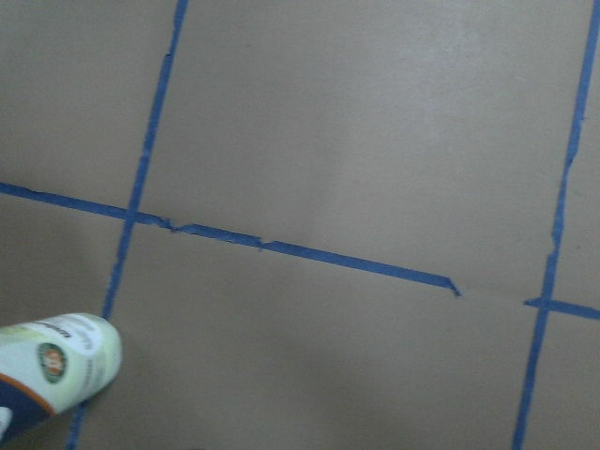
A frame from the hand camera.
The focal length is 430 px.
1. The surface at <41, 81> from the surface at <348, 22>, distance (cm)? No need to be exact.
My estimate is 31 cm.
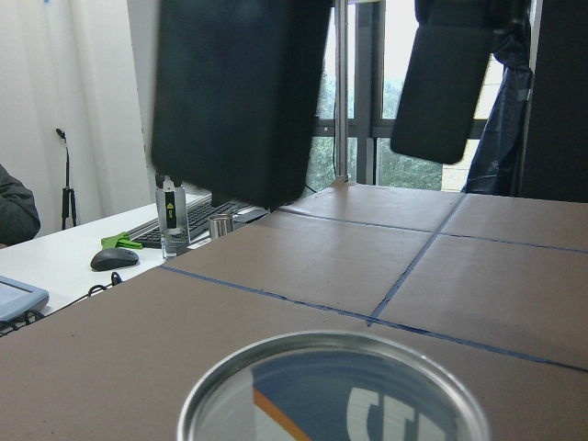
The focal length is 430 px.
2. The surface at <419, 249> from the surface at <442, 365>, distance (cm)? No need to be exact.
My estimate is 37 cm.
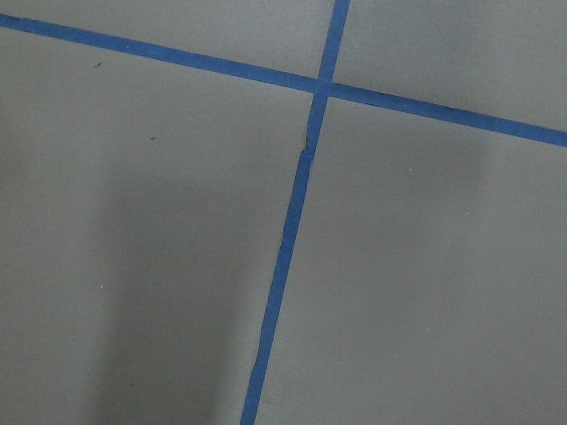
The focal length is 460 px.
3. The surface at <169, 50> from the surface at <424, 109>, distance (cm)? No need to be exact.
My estimate is 18 cm.
